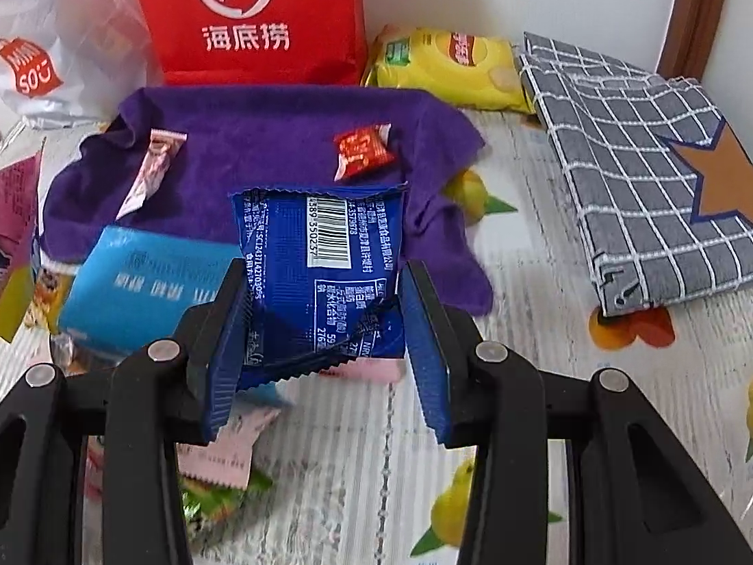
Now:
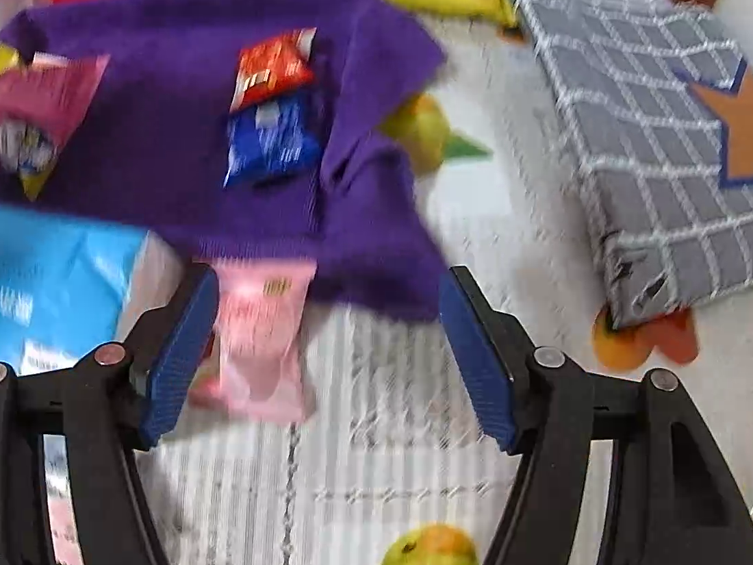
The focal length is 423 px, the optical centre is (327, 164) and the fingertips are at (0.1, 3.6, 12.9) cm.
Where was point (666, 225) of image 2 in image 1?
[640, 249]
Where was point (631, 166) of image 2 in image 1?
[614, 211]
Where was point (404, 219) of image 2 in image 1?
[460, 251]
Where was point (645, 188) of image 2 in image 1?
[625, 224]
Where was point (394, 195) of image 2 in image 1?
[453, 235]
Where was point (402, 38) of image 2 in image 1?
[453, 128]
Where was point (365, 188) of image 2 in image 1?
[435, 231]
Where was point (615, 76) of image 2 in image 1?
[609, 147]
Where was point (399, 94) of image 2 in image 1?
[453, 168]
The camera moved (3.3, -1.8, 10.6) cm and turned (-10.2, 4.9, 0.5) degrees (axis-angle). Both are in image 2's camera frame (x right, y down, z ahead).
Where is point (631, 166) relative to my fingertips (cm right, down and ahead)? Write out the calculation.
Match in image 1: (614, 211)
Lens distortion: too large to triangulate
Depth ≈ 18.7 cm
Right of the camera ≈ 16.6 cm
Down from the camera ≈ 0.1 cm
Offset = (right, down, depth) - fingertips = (16.6, 0.1, 18.7) - (0.1, 3.6, 12.9) = (16.5, -3.5, 5.8) cm
Would closing now pinch that exact spot? no
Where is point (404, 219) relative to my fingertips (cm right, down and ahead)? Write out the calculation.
Match in image 1: (460, 251)
Lens distortion: too large to triangulate
Depth ≈ 18.5 cm
Right of the camera = (x - centre x) · depth / focal length = (404 - 327) · 18.5 / 423 = 3.4 cm
Down from the camera = (y - centre y) · depth / focal length = (219 - 164) · 18.5 / 423 = 2.4 cm
Offset = (right, down, depth) - fingertips = (3.4, 2.4, 18.5) - (0.1, 3.6, 12.9) = (3.3, -1.2, 5.6) cm
Would closing now pinch that exact spot? no
